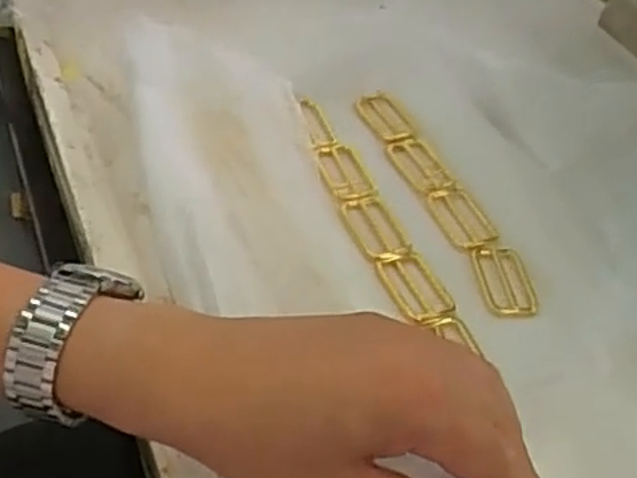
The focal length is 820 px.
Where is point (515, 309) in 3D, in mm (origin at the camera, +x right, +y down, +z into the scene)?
(112, 40, 474)

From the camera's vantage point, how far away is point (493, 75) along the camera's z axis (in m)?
0.581

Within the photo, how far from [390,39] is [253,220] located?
235 millimetres

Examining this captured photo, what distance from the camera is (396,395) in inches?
11.89

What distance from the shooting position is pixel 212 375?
0.311 metres

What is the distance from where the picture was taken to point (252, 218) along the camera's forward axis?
1.574 feet

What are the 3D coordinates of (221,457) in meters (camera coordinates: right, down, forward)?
(-0.037, 0.083, 0.314)

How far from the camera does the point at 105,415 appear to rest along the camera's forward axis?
1.051ft

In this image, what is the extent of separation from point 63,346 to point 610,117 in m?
0.392

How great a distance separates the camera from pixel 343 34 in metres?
0.645

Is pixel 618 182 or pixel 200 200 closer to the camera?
pixel 200 200

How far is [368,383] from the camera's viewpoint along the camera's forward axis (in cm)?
30.3

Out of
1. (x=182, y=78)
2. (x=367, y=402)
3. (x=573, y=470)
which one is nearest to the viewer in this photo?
(x=367, y=402)

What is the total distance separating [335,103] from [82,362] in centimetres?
32.6

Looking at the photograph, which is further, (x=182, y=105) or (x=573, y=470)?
(x=182, y=105)

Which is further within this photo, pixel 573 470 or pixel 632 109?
pixel 632 109

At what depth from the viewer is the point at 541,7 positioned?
72.5cm

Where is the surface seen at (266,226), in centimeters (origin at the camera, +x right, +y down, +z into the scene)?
(-3.0, -0.7, 48.0)

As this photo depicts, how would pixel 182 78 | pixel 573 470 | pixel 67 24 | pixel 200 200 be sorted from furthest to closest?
pixel 67 24
pixel 182 78
pixel 200 200
pixel 573 470

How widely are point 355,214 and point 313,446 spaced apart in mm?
232

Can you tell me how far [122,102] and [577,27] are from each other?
392mm

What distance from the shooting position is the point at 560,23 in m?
0.703

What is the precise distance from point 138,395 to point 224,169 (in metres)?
0.216
